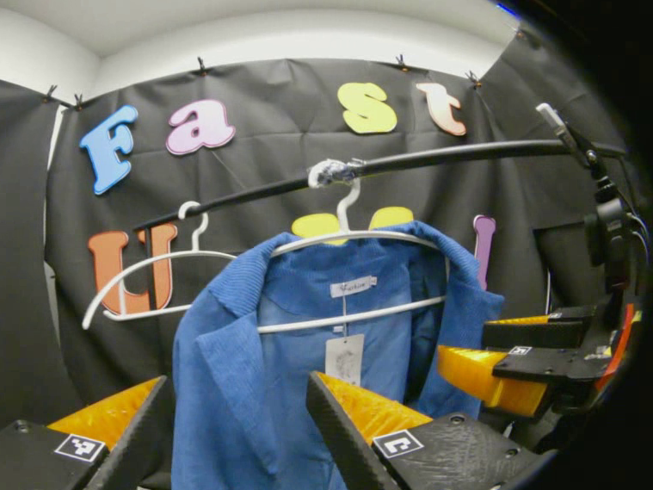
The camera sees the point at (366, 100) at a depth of 76 cm.
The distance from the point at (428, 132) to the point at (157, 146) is 84 cm.
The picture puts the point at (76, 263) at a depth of 56 cm.
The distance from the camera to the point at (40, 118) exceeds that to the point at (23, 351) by 12 cm.
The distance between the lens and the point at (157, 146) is 66 cm.
